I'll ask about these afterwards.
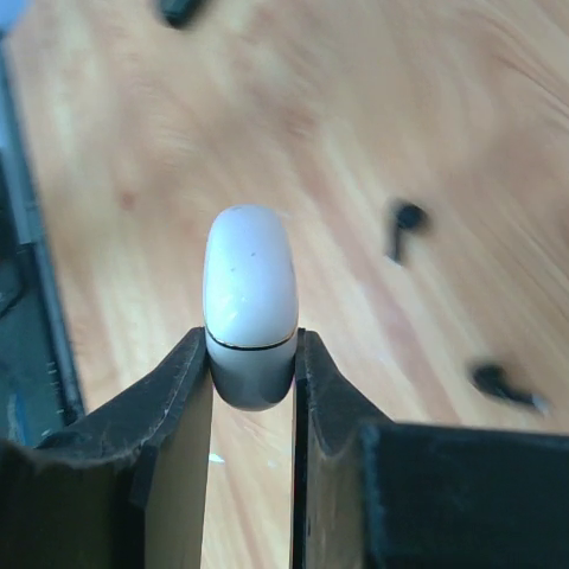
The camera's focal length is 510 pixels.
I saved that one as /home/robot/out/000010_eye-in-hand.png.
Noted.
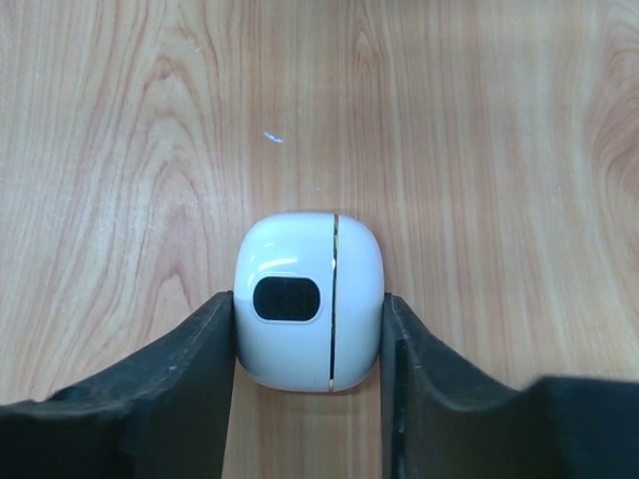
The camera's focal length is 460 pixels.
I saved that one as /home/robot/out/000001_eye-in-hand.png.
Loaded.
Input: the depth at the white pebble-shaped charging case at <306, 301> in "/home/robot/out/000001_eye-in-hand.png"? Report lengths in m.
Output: 0.129
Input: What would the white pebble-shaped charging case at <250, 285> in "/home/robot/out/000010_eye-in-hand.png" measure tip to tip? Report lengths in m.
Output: 0.052
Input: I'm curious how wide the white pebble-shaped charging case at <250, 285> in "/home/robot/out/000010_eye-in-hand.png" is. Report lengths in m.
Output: 0.022
